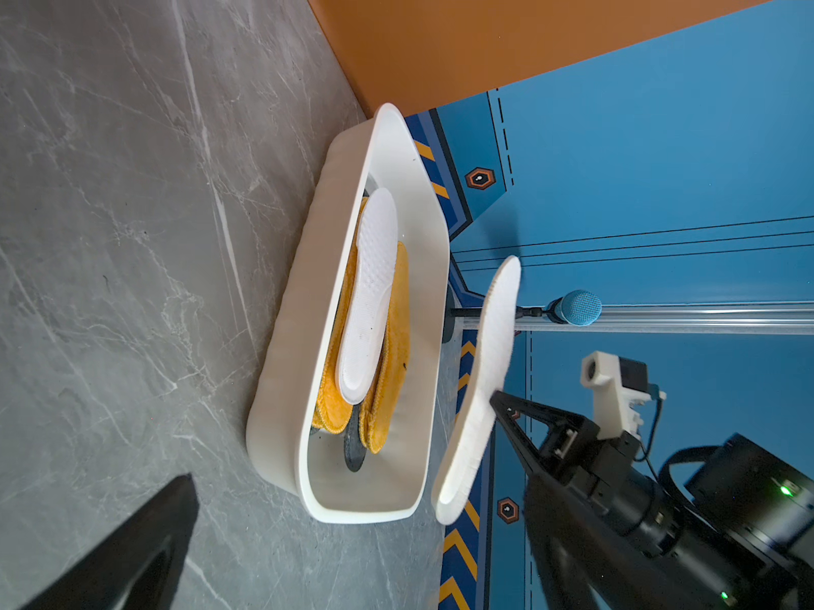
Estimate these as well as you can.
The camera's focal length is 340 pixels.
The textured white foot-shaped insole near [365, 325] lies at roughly 31.7 cm from the camera.
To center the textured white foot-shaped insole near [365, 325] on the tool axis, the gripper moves 0.2 cm to the right and 7.4 cm down.
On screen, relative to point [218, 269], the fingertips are lower.
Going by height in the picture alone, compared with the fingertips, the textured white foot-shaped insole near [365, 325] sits higher.
